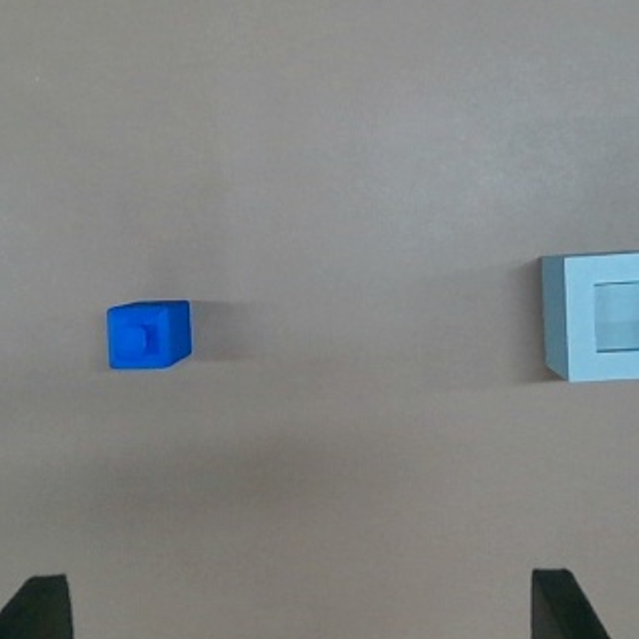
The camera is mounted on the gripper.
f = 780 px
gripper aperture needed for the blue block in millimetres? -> About 66 millimeters.
